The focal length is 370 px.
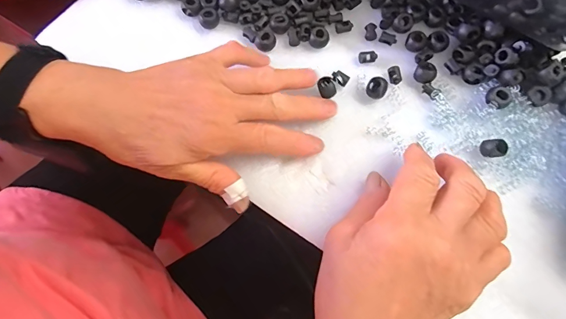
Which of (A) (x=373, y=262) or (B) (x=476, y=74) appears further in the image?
(B) (x=476, y=74)

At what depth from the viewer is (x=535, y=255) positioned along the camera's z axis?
0.284 metres

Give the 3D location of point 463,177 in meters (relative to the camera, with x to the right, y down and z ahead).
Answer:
(0.108, 0.010, 0.234)

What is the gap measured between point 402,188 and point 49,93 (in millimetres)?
225

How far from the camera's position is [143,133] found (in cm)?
23.4

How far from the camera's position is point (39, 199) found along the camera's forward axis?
0.395m

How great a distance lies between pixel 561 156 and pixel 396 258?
0.188 m

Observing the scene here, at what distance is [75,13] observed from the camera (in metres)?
0.312

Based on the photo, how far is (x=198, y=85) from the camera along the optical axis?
0.248 meters

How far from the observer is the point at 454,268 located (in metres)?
0.217

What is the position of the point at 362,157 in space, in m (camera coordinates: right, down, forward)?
(0.061, -0.002, 0.296)

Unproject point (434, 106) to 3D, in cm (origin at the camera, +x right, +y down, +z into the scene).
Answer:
(12.2, -4.4, 30.8)

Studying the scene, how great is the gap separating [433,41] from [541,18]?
0.078 metres

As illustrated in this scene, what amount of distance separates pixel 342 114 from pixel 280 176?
0.074 metres

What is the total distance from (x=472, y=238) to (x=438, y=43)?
0.169m

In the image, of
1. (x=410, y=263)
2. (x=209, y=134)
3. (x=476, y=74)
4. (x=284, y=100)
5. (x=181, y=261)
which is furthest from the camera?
(x=181, y=261)

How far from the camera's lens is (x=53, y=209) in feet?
1.303

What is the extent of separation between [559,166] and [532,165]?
20mm

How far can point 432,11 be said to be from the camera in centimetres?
32.5

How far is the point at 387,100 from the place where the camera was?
1.009ft

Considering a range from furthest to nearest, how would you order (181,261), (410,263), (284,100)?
(181,261) > (284,100) > (410,263)

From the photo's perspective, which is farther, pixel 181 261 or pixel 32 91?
pixel 181 261

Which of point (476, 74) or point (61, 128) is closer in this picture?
point (61, 128)
